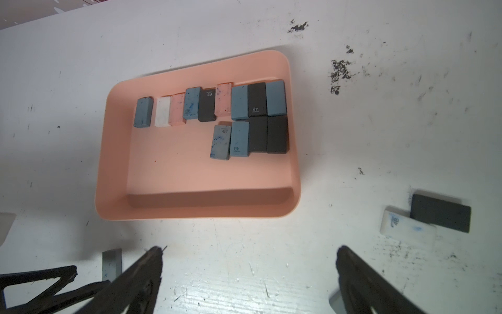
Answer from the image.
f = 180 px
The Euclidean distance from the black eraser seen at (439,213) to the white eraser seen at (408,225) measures 3.2 centimetres.
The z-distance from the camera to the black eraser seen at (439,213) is 18.0 centimetres.
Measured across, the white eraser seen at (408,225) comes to 2.4 centimetres.
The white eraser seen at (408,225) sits 18.4 centimetres from the camera.
